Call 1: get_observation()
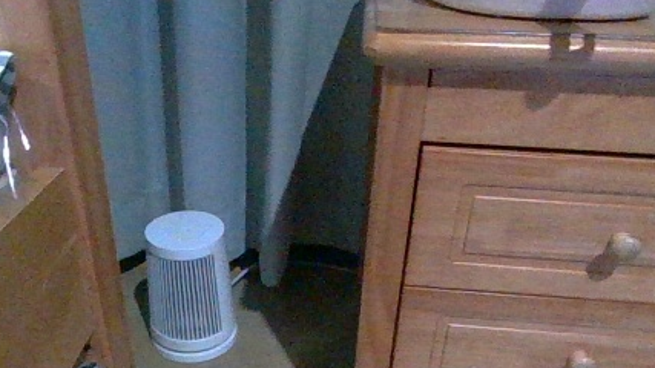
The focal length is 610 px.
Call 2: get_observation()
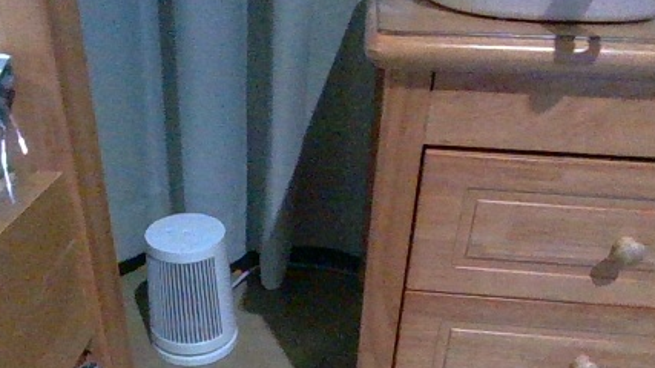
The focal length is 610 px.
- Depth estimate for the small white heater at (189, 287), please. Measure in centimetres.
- 85.8 centimetres
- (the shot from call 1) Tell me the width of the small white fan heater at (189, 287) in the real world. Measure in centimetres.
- 11.8 centimetres
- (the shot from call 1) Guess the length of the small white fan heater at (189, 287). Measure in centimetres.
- 22.3 centimetres
